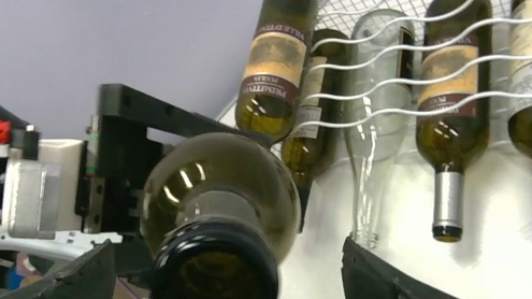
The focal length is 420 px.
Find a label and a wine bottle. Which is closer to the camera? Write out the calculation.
Label: pixel (272, 72), depth ≈ 48.2 cm
Wine bottle: pixel (451, 140), depth ≈ 43.3 cm
Comparison: 43.3 < 48.2
Closer: wine bottle
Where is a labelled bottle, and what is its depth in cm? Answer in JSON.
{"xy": [303, 150], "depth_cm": 54.6}
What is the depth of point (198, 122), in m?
0.30
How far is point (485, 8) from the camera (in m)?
0.47
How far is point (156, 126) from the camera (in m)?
0.29
